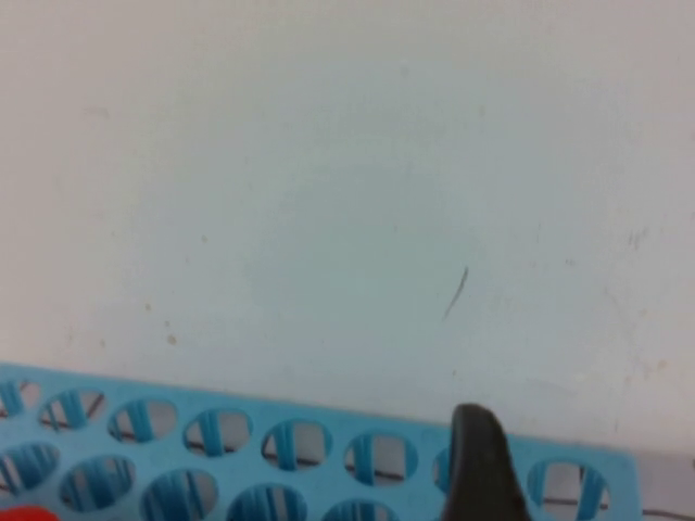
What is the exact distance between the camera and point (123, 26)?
213mm

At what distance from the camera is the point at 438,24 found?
0.192m

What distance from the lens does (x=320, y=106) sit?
0.213 m

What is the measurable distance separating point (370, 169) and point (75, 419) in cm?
16.0

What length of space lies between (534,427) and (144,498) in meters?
0.148

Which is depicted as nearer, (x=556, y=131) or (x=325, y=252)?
(x=556, y=131)

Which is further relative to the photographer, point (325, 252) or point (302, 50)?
point (325, 252)

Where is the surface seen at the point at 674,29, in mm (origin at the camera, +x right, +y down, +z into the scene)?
(91, -65, 179)

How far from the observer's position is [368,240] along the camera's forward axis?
0.234m

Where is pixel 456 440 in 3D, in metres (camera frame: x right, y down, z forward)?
(0.017, 0.025, 0.097)

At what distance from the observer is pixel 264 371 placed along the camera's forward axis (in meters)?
0.279

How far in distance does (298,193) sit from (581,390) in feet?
0.422

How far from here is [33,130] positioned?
9.58 inches

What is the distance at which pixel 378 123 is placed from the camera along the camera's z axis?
0.694 ft

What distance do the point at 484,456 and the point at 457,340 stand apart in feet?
0.520

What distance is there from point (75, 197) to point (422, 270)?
13.6cm

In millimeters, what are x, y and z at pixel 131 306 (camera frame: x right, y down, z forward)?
(-87, 16, 276)

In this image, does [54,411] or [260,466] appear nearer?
[260,466]

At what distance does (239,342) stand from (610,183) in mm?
154

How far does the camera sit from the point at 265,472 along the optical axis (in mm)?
225

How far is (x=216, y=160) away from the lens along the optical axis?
0.757ft
